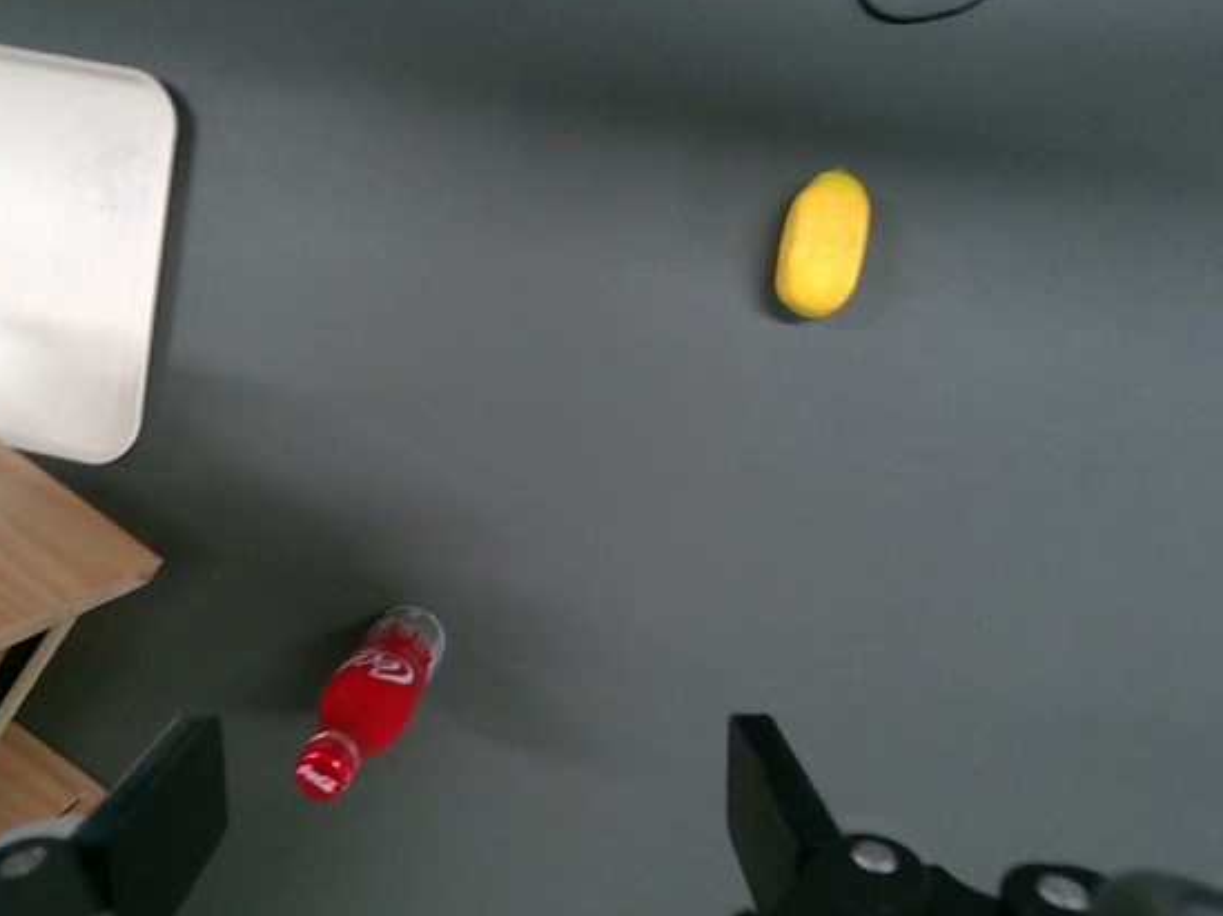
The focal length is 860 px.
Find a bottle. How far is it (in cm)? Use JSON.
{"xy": [373, 692], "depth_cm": 48.1}
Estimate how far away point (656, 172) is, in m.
0.552
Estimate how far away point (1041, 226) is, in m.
0.537
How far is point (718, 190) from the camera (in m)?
0.550
